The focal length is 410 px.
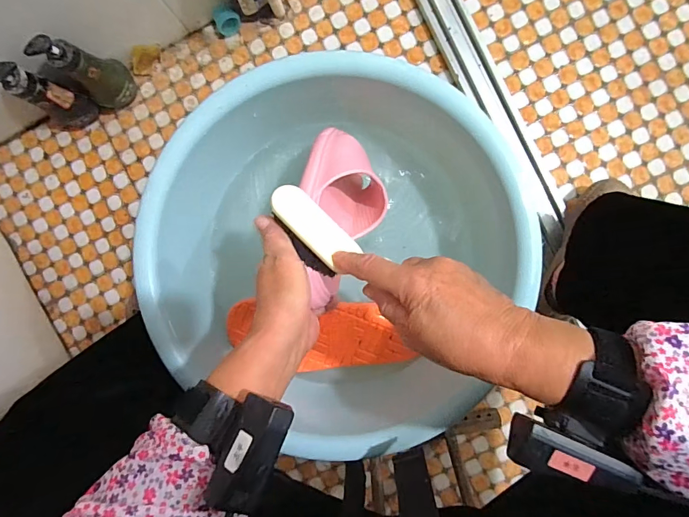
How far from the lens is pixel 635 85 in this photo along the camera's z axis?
2.196 feet

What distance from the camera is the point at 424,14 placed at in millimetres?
683

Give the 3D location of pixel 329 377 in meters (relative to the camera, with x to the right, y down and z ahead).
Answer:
(-0.022, 0.171, 0.584)

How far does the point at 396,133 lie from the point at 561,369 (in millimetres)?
375

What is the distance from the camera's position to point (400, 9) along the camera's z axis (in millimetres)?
693

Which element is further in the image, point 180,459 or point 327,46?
point 327,46

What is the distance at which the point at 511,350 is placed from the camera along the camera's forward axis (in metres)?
0.244

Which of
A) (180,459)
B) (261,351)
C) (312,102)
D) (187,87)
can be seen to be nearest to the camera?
(180,459)

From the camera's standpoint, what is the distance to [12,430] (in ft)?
1.038

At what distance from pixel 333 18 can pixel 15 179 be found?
660mm

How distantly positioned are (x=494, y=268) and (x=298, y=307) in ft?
0.970

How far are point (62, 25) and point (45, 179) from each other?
0.293 meters

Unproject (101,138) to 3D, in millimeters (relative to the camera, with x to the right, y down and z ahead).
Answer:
(-446, -221, 743)

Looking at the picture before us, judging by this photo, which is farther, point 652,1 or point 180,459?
point 652,1

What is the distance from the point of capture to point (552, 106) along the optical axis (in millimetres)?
690

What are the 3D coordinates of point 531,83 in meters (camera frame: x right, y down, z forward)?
(0.318, -0.298, 0.689)

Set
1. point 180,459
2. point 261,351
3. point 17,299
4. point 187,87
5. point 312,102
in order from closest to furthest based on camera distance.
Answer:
point 180,459 < point 261,351 < point 312,102 < point 17,299 < point 187,87

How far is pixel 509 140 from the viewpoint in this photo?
0.679m

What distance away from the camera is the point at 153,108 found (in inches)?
28.90

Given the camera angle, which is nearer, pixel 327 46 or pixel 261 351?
pixel 261 351

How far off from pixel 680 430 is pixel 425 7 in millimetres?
698

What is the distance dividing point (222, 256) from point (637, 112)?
0.709 meters

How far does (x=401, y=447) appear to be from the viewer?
431 mm
